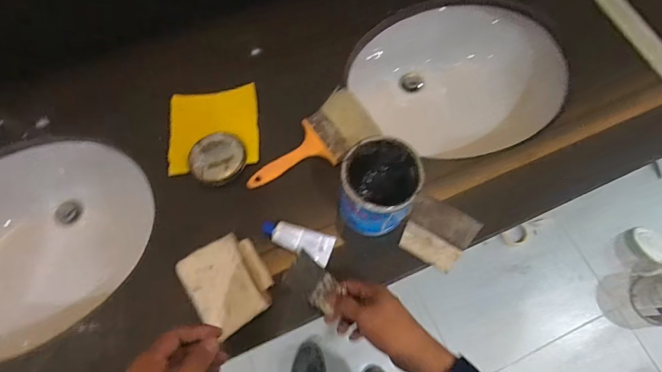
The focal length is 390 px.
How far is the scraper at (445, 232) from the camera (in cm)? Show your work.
Edge pixels: (408, 215), (467, 247)
Real span ≈ 10.5 cm
Apparent span = √((467 - 408)² + (247 - 215)²) = 67 px
Distance from the camera = focal length · real span / apparent span = 390 · 10.5 / 67 = 61.1 cm
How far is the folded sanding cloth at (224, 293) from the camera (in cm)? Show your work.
Edge pixels: (205, 245), (250, 321)
Real span ≈ 12.8 cm
Apparent span = √((250 - 205)² + (321 - 245)²) = 88 px
Distance from the camera = focal length · real span / apparent span = 390 · 12.8 / 88 = 56.7 cm
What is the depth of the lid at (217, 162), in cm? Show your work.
Edge pixels: (188, 159), (246, 159)
Real span ≈ 9.5 cm
Apparent span = 246 - 188 = 58 px
Distance from the camera = focal length · real span / apparent span = 390 · 9.5 / 58 = 63.9 cm
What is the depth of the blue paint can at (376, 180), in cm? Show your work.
Edge pixels: (379, 136), (379, 236)
Real span ≈ 14.4 cm
Apparent span = 236 - 136 = 100 px
Distance from the camera = focal length · real span / apparent span = 390 · 14.4 / 100 = 56.2 cm
